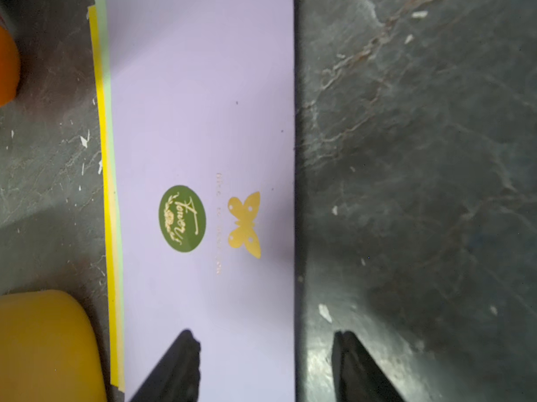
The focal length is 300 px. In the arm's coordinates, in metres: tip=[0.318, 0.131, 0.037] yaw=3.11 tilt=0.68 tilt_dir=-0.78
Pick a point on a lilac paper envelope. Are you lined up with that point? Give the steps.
Lilac paper envelope: pixel (202, 19)
Going straight down, the gripper lands at: (309, 308)
Error right in the picture ≈ -0.053 m
Error up in the picture ≈ 0.117 m
Picture right, in the arm's axes = (cos(yaw), sin(yaw)) = (cos(3.11), sin(3.11)) = (-1.000, 0.032)
Picture up, in the arm's axes = (-sin(yaw), cos(yaw)) = (-0.032, -1.000)
Move = error right × picture right + error up × picture up = -0.053 × (-1.000, 0.032) + 0.117 × (-0.032, -1.000) = (0.049, -0.119) m
Goal = tip + move = (0.318, 0.131) + (0.049, -0.119) = (0.367, 0.012) m
Length of the move = √(0.049² + (-0.119)²) = 0.129 m
Lined up (within 0.02 m)? 0.129 ≥ 0.02, so no
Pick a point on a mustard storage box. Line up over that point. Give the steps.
Mustard storage box: pixel (17, 342)
Going straight down, the gripper lands at: (309, 308)
Error right in the picture ≈ -0.151 m
Error up in the picture ≈ -0.036 m
Picture right, in the arm's axes = (cos(yaw), sin(yaw)) = (cos(3.11), sin(3.11)) = (-1.000, 0.032)
Picture up, in the arm's axes = (-sin(yaw), cos(yaw)) = (-0.032, -1.000)
Move = error right × picture right + error up × picture up = -0.151 × (-1.000, 0.032) + (-0.036) × (-0.032, -1.000) = (0.152, 0.031) m
Goal = tip + move = (0.318, 0.131) + (0.152, 0.031) = (0.470, 0.162) m
Length of the move = √(0.152² + 0.031²) = 0.155 m
Already lined up (within 0.02 m)? 0.155 ≥ 0.02, so no
